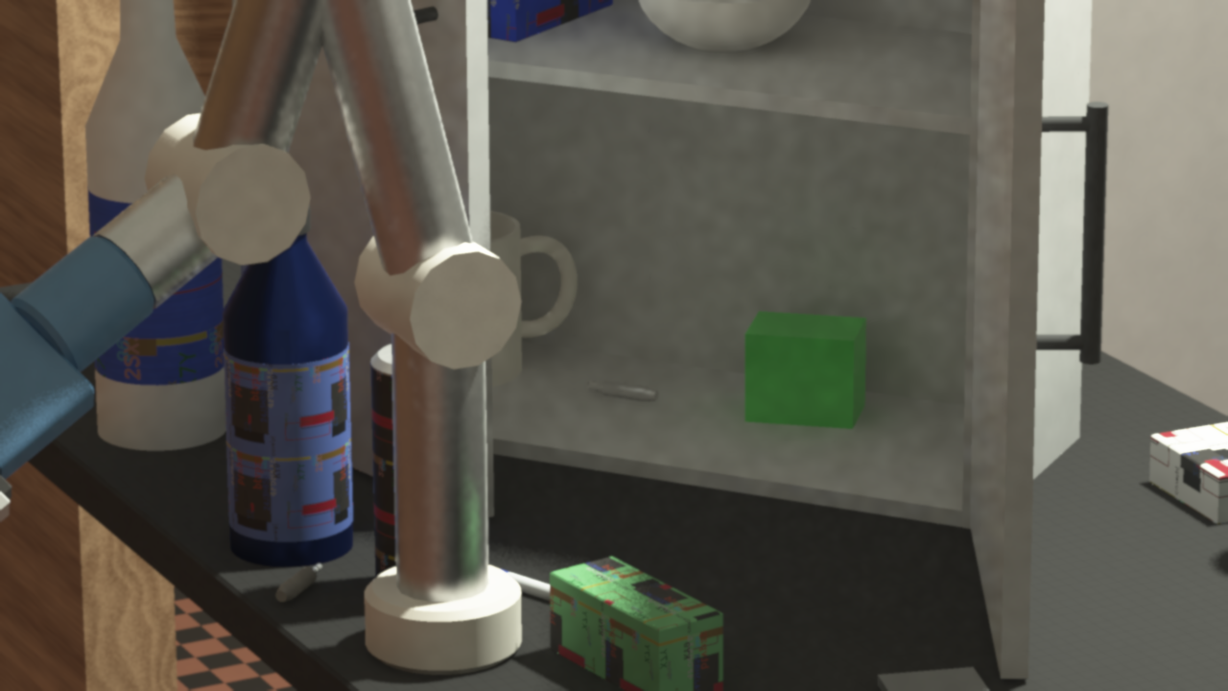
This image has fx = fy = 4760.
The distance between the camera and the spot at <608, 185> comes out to two hundred eighty-six centimetres.
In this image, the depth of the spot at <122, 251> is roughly two hundred thirty-four centimetres.
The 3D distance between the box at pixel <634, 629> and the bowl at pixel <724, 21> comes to forty-two centimetres.
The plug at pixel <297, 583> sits two hundred fifty-four centimetres from the camera.
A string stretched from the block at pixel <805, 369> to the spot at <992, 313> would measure thirty-one centimetres.
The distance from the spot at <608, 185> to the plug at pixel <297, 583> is forty-two centimetres.
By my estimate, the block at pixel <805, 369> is two hundred seventy-six centimetres from the camera.
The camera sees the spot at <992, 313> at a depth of two hundred forty-seven centimetres.
